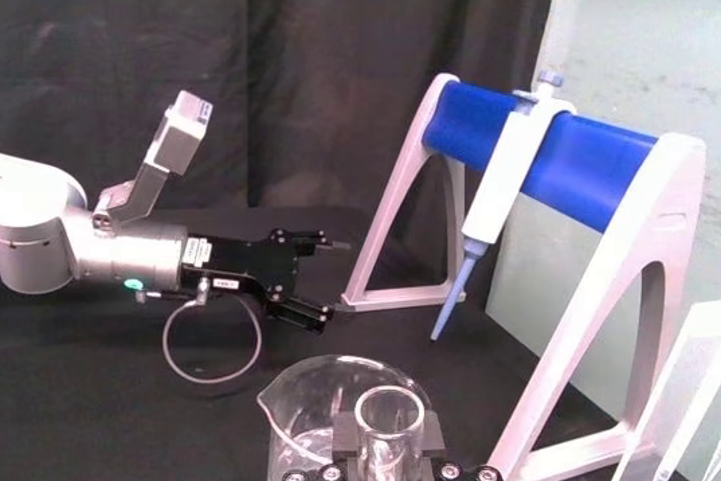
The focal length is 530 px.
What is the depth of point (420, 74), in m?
0.89
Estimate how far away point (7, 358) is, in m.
0.47
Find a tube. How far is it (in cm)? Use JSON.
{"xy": [390, 411], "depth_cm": 14.9}
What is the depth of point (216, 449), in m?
0.41
